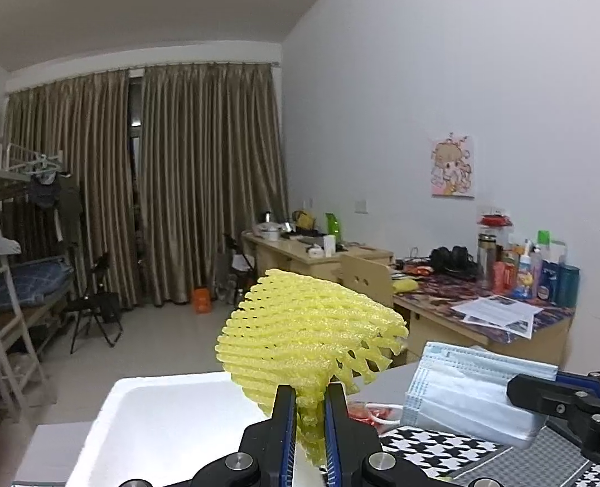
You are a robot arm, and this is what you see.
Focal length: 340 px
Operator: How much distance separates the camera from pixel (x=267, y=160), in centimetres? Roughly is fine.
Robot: Depth: 391 centimetres.
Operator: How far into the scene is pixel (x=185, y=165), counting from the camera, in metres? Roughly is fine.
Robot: Pixel (x=185, y=165) sits about 3.59 metres away.
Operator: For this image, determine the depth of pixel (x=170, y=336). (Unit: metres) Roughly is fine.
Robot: The depth is 2.69 metres.
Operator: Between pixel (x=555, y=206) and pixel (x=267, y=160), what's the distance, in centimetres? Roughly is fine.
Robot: 325 centimetres or so.
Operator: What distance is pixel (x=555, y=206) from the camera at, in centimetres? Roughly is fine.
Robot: I'd say 105 centimetres.
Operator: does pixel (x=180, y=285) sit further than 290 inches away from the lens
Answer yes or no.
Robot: no
